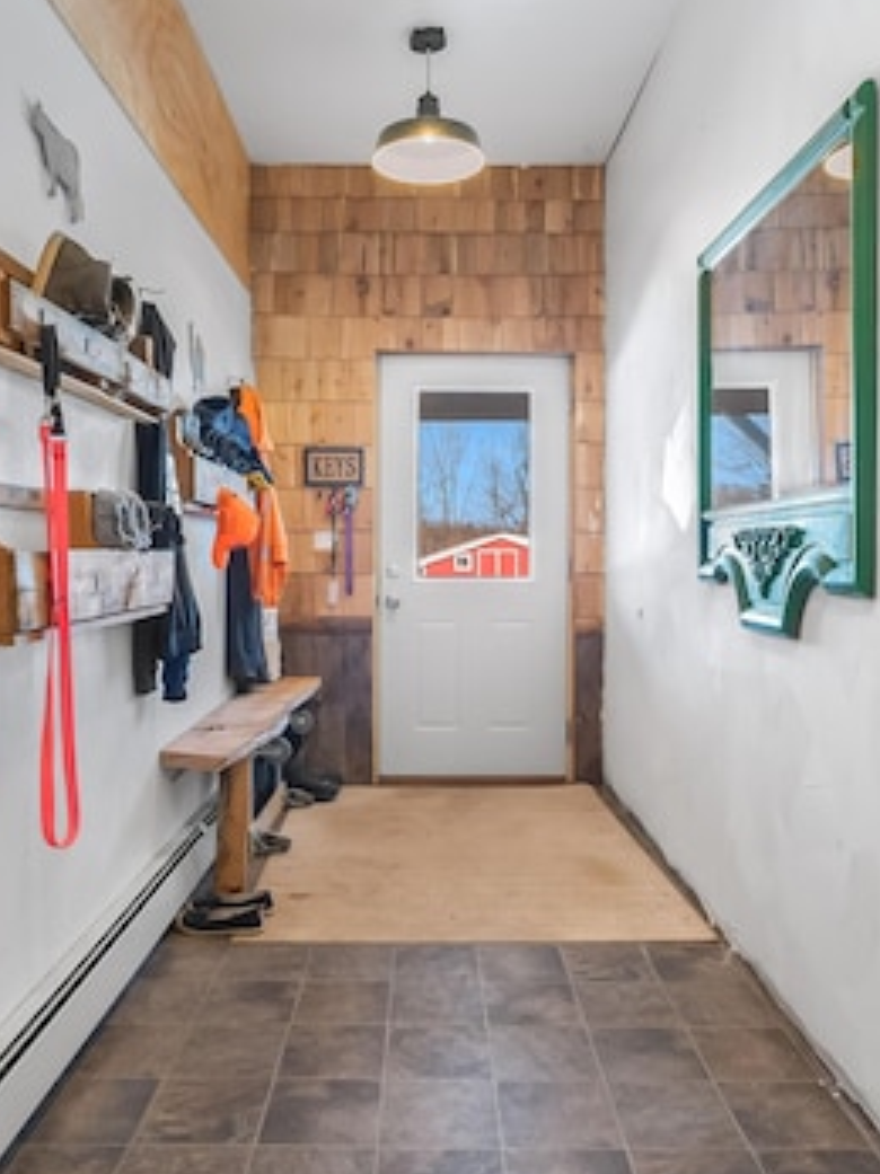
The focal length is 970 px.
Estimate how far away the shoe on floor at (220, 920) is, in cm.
280.5
